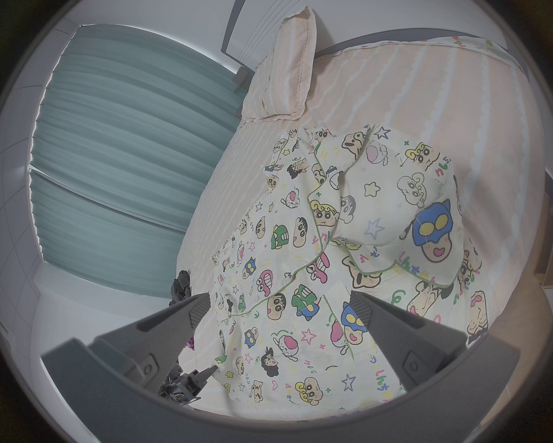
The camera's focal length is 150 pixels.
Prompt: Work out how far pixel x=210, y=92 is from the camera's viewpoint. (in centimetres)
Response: 105.8 cm

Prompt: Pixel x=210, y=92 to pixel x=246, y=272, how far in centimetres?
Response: 161.2 cm

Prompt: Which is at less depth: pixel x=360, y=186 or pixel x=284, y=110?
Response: Pixel x=360, y=186

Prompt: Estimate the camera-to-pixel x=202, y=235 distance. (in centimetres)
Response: 78.2 cm

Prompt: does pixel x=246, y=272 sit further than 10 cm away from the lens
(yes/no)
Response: Yes

